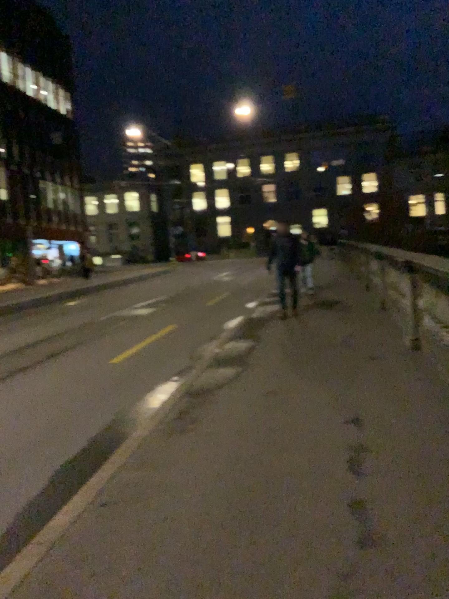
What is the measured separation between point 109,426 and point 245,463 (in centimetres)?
177

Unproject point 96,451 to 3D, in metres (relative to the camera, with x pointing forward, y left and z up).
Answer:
(4.09, 1.04, -1.29)

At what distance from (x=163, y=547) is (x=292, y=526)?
670mm

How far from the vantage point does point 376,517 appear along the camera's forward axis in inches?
102

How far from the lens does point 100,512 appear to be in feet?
9.80

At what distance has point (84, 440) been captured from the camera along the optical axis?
14.5ft

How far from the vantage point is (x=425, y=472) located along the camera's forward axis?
9.77 feet

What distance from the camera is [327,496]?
2.86 m

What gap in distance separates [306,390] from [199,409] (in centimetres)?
106

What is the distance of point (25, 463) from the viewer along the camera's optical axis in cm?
402

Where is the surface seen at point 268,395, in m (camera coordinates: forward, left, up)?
(4.90, -0.44, -1.00)

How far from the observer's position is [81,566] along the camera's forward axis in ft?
8.14

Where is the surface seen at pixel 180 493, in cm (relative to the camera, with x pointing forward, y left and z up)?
(309, 27, -123)

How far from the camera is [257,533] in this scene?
259 cm

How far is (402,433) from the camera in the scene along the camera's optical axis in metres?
3.58
